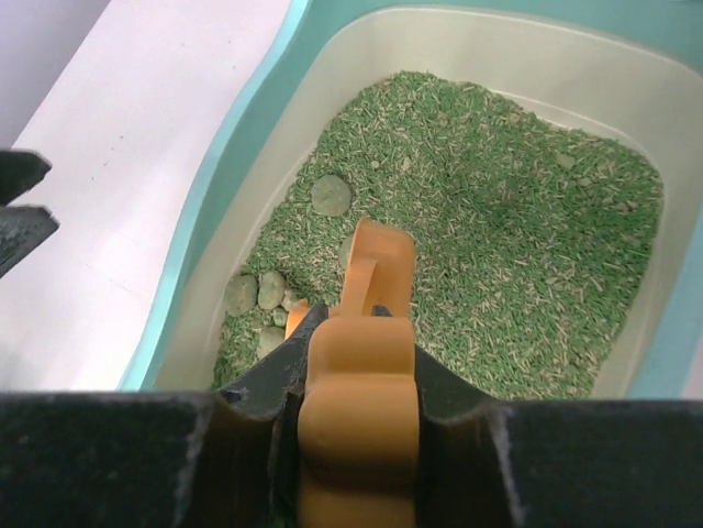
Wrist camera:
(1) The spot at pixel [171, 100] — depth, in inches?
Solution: 20.4
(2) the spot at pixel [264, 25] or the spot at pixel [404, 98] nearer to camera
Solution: spot at pixel [404, 98]
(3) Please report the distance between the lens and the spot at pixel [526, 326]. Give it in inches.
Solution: 12.9
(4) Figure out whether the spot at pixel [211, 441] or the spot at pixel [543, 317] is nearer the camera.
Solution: spot at pixel [211, 441]
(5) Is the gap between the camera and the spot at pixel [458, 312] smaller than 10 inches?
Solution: No
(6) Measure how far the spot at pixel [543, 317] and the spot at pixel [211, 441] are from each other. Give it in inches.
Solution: 12.9
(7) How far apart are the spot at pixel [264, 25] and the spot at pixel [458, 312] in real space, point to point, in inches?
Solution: 16.3
